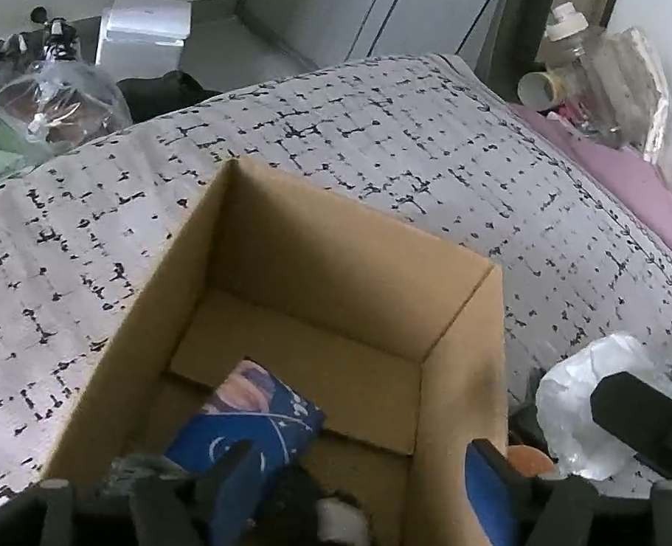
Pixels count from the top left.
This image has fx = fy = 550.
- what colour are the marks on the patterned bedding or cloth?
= The marks are black.
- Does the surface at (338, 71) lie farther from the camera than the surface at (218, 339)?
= Yes.
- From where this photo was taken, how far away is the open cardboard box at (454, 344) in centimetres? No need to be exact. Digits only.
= 29
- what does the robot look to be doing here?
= It seems to be putting items into a box or taking them out.
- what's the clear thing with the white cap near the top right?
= a clear plastic bottle
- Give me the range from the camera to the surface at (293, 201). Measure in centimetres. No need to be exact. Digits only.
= 28
